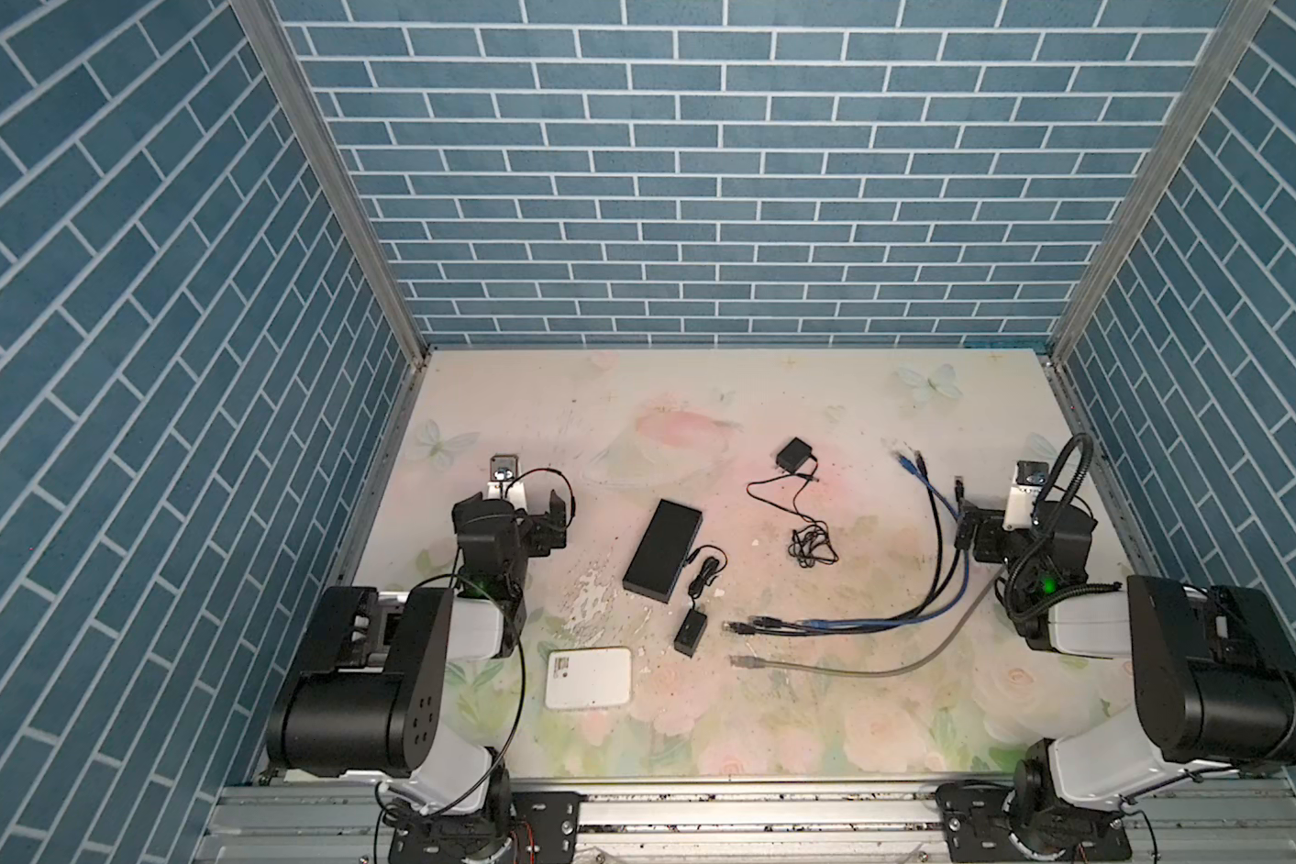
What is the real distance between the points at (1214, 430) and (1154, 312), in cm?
21.2
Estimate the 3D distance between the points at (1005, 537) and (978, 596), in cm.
12.1
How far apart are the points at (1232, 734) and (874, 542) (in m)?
0.552
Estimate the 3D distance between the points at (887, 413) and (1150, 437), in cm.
39.2
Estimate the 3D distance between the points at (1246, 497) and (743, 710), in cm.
68.3
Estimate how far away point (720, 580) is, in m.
0.945
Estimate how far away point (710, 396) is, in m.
1.173
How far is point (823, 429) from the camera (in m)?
1.137
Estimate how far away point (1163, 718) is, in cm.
46.9
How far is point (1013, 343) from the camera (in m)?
1.283
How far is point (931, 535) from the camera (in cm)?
98.6
